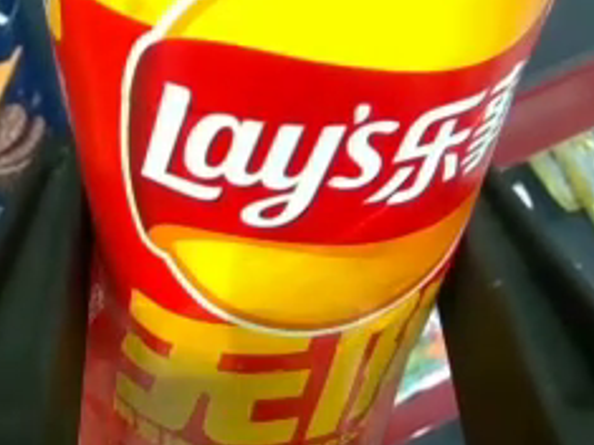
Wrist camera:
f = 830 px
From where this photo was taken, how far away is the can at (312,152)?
73 millimetres
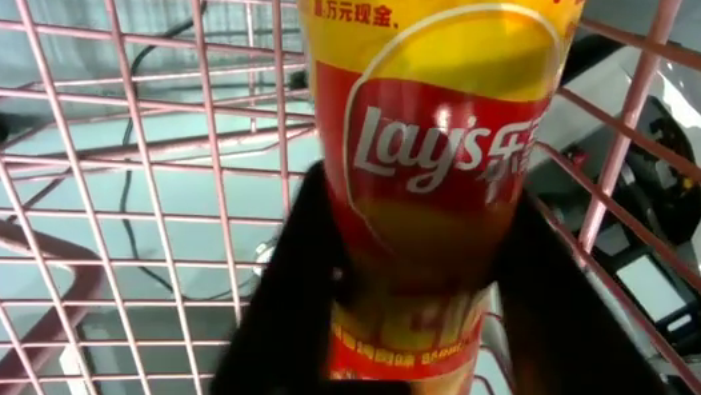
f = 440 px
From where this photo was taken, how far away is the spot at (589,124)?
610 millimetres
